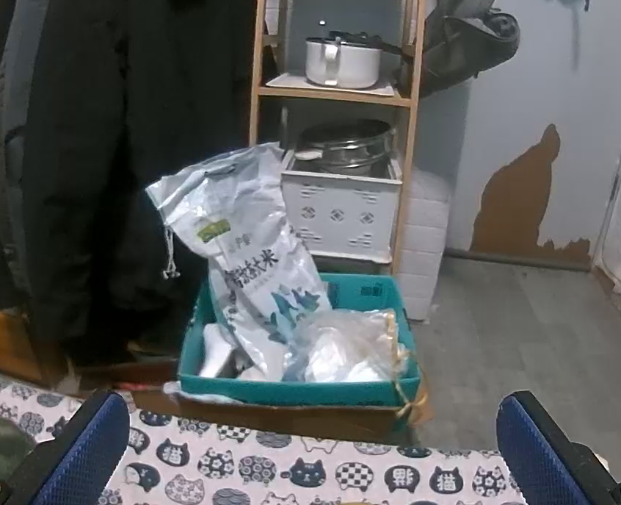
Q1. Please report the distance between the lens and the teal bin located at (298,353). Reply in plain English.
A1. In camera coordinates, the teal bin located at (298,353) has a depth of 0.666 metres.

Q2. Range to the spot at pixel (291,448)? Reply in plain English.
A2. In this image, the depth of the spot at pixel (291,448) is roughly 0.469 metres.

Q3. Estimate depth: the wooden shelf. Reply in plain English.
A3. From where the picture was taken, the wooden shelf is about 0.777 metres away.

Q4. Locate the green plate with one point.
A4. No green plate in view, so I can't say.

